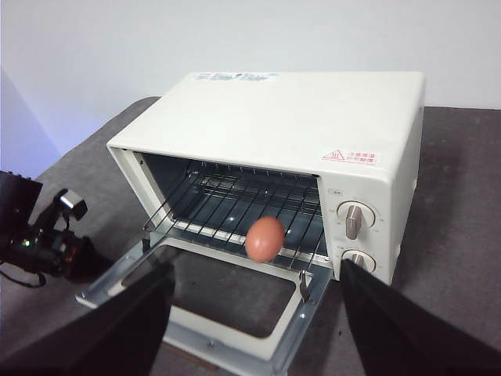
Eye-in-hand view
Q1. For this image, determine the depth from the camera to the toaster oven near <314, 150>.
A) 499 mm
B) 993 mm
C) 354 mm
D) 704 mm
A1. C

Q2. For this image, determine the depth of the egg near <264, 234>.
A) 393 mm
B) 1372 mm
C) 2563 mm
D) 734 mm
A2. A

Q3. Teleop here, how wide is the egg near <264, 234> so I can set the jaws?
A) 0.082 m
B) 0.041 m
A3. B

